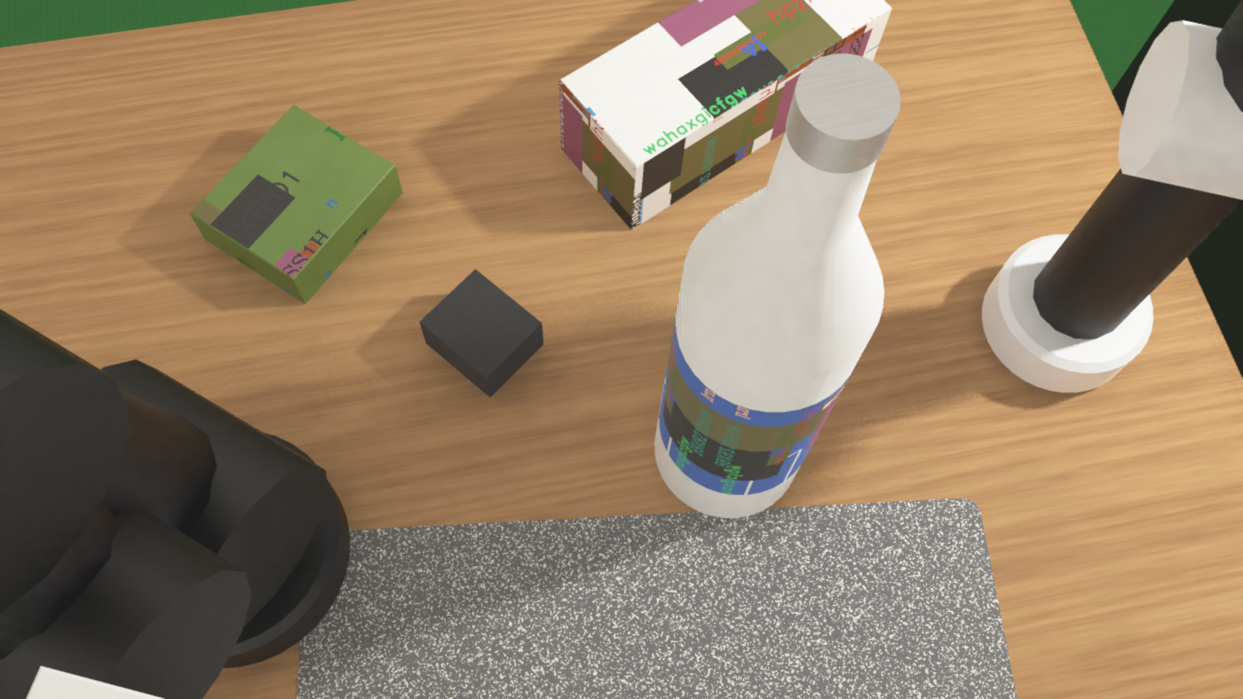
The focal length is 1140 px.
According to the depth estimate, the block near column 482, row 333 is 59.2 centimetres from the camera.
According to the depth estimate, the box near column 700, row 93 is 61.2 centimetres from the camera.
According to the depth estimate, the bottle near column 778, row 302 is 39.1 centimetres from the camera.
